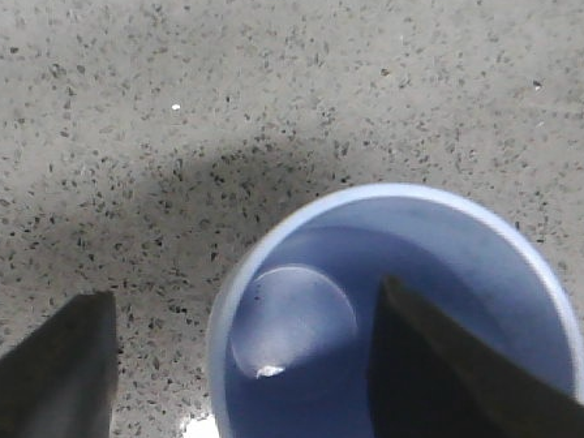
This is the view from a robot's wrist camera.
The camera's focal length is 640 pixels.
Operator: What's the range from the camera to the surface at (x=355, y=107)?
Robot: approx. 0.249 meters
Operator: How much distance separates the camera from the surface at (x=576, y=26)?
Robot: approx. 0.274 meters
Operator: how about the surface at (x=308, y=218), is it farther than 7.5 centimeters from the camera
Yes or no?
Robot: yes
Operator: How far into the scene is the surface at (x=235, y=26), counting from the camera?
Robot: approx. 0.242 meters
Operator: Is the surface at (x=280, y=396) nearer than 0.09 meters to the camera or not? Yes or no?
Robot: no
